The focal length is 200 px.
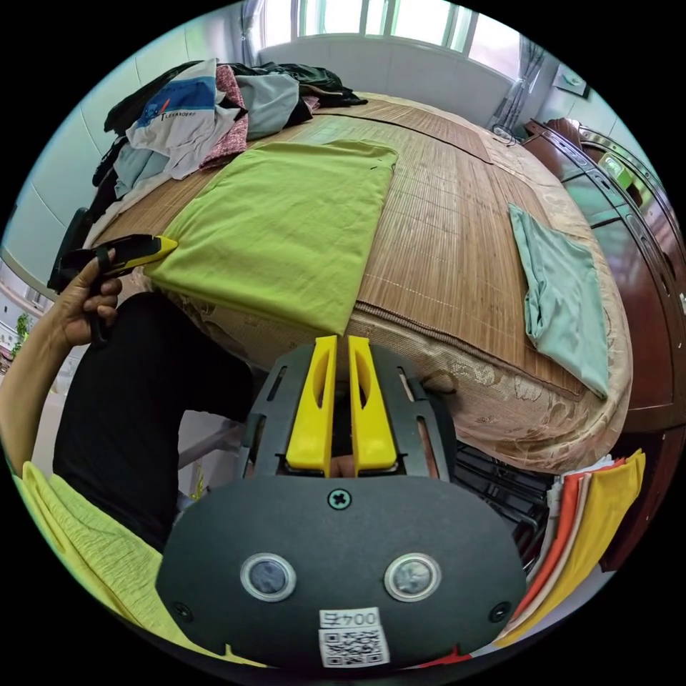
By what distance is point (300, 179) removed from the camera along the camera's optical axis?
0.259 m

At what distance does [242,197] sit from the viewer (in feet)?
0.780

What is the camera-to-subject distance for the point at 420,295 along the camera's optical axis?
226mm

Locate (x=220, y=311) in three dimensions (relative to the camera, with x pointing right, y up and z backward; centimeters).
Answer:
(-16.7, 5.0, -23.4)

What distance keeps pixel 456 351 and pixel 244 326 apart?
263 millimetres

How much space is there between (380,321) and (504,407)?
0.211 m

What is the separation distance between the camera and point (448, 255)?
0.813 feet

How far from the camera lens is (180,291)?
8.85 inches

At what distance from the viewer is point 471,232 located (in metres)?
0.271

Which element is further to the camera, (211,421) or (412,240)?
(211,421)

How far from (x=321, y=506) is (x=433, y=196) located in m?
0.452

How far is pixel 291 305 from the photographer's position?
0.200m

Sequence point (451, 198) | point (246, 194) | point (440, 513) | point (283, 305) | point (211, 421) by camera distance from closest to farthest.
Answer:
point (440, 513) < point (283, 305) < point (246, 194) < point (451, 198) < point (211, 421)

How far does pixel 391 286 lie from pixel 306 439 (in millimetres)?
202

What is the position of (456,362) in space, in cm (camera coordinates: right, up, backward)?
(12.9, -1.6, -20.9)

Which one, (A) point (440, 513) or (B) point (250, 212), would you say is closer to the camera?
(A) point (440, 513)

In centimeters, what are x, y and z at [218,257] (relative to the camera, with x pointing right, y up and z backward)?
(-16.1, 11.5, -20.8)

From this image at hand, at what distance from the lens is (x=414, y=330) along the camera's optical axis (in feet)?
0.699

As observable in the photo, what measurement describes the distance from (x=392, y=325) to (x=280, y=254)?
6.09 inches

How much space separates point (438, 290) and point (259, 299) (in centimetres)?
21.2

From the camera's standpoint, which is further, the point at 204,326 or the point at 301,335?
the point at 204,326

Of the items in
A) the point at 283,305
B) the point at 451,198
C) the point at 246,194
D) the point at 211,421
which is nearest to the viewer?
the point at 283,305

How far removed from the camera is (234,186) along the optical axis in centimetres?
24.1
